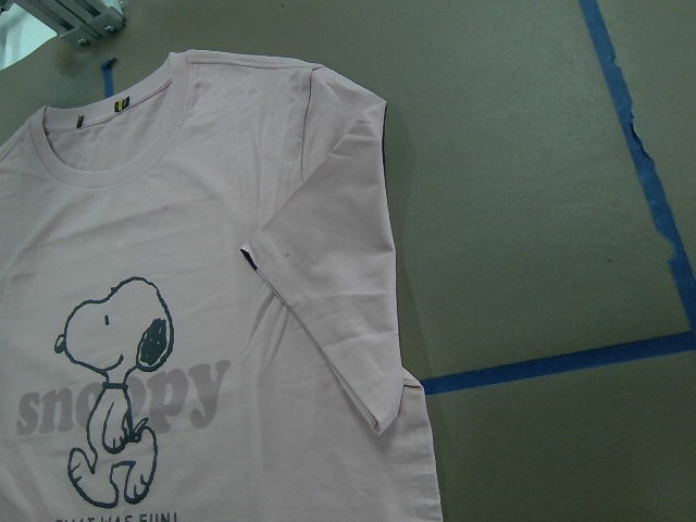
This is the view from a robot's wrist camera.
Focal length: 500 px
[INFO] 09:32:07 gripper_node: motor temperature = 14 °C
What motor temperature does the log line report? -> 14 °C
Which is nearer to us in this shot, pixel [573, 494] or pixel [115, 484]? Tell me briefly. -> Going with pixel [573, 494].
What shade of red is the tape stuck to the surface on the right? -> It's blue, not red.
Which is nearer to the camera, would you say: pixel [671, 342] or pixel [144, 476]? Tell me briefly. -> Pixel [671, 342].
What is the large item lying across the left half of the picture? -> A T-shirt
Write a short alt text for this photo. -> A pale Snoopy T-shirt with one sleeve folded inward lies on a surface marked with blue tape.
